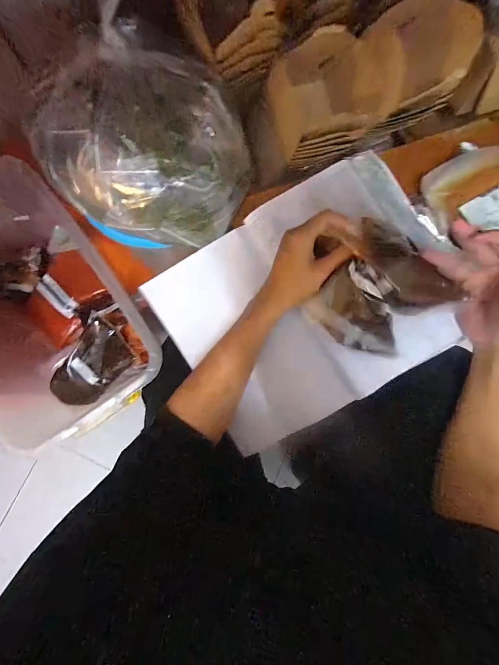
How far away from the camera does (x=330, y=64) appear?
38.8 cm

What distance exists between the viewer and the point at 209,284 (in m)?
0.460

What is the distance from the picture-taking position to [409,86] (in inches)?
14.83

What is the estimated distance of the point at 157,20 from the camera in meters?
0.351

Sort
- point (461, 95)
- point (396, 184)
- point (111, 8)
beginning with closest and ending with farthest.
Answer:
point (111, 8) → point (396, 184) → point (461, 95)

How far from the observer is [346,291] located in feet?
1.205

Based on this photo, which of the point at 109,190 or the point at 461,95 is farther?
the point at 461,95

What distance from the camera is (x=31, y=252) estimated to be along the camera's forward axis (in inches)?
24.69

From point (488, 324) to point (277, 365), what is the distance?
0.832 ft

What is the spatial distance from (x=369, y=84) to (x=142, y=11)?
0.281 meters

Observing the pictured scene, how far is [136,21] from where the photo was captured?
350 millimetres

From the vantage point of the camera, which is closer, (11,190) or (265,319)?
(265,319)

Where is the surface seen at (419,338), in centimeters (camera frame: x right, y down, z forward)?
(21.6, 0.8, 38.8)

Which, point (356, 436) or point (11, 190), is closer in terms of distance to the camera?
point (356, 436)

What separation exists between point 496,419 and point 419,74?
0.414m

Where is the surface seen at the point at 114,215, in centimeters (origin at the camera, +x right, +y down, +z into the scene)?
(-17.5, -15.1, 39.5)

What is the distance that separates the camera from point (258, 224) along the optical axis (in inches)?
17.35

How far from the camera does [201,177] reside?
37.1cm

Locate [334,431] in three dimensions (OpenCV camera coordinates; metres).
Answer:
(0.114, 0.132, 0.410)

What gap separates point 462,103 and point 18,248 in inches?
33.92

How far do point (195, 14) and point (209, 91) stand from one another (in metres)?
0.071

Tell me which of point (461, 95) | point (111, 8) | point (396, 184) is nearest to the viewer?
point (111, 8)

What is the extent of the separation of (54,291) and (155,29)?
1.615ft
